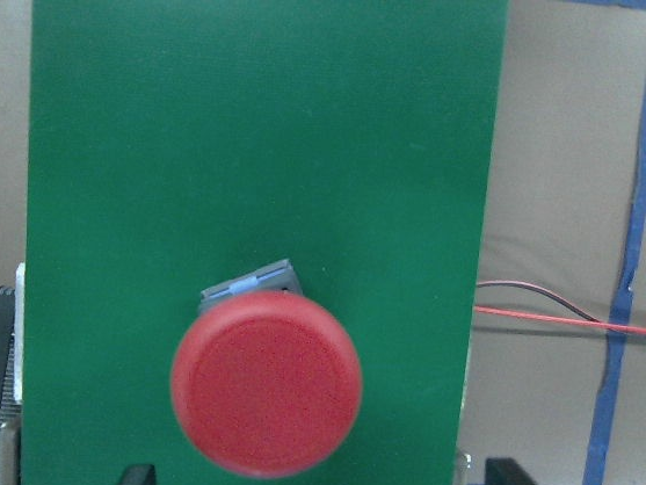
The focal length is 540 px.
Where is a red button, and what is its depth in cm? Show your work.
Pixel: (268, 377)
Edges: (172, 384), (361, 384)
Size in pixels = 361 - 172 = 189 px
Actual size ≈ 4.9 cm
Depth = focal length · actual size / size in pixels = 540 · 4.9 / 189 = 14.0 cm
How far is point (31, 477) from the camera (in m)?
0.184
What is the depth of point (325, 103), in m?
0.171
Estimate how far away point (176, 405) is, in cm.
13.8
